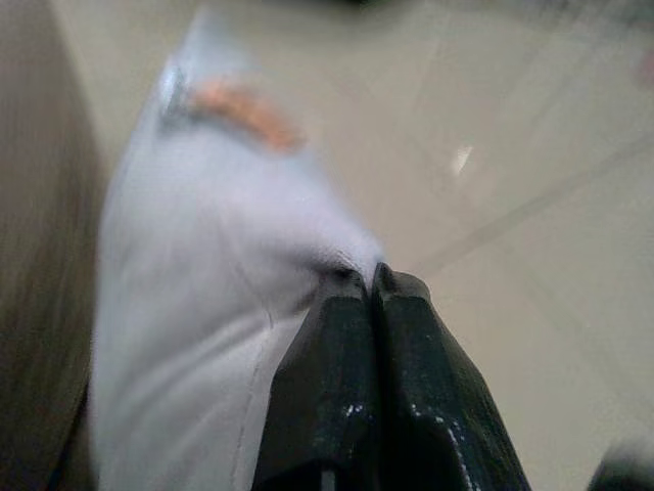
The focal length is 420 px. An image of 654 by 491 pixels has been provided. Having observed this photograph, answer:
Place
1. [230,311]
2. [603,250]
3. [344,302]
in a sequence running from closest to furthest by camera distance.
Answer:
[344,302] → [230,311] → [603,250]

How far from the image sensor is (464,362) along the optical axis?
0.065 metres

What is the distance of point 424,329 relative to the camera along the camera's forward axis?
6.7cm

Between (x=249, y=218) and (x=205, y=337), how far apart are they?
3.3 centimetres

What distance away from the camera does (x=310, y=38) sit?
0.812 m

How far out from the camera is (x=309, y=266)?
3.95 inches

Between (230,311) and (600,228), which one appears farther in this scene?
(600,228)

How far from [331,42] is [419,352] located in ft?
2.834

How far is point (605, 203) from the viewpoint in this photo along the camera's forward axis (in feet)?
2.585

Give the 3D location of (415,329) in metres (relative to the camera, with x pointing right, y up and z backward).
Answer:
(0.014, -0.013, -0.067)

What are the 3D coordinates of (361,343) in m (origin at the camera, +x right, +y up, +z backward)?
(0.005, -0.015, -0.066)

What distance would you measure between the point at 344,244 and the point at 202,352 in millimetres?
48

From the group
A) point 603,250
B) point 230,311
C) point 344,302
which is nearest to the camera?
point 344,302

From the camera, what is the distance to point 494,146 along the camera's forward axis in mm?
793

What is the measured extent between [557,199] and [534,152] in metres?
0.105

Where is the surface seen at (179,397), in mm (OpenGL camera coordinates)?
(-37, -38, -103)

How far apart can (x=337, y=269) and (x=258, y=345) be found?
29 mm

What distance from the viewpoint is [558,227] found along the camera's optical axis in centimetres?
74.4

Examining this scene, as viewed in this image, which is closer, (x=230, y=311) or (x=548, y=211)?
(x=230, y=311)

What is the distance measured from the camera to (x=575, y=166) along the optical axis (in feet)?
2.662

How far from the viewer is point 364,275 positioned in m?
0.088

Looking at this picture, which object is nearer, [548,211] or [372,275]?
[372,275]

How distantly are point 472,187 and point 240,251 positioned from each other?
0.698 meters
